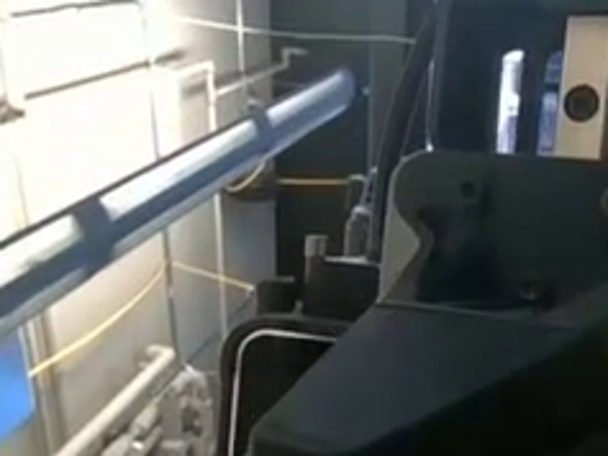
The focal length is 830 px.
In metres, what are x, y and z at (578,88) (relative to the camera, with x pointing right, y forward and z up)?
(0.048, 0.143, 0.025)

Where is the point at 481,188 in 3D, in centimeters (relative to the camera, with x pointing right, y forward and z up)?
(2.8, 13.0, 0.6)

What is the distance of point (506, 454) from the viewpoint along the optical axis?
0.264 feet

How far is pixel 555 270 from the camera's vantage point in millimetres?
121

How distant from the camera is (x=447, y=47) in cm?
15.0

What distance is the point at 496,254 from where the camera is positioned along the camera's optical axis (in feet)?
0.415

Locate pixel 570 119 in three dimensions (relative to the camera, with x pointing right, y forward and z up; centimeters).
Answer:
(4.7, 14.3, 1.9)

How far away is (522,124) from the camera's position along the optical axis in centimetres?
15.2

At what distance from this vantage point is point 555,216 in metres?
0.123

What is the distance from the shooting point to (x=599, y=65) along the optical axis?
0.457ft

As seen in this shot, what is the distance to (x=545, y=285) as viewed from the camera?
0.400 ft

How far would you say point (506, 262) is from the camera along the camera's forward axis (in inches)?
4.95
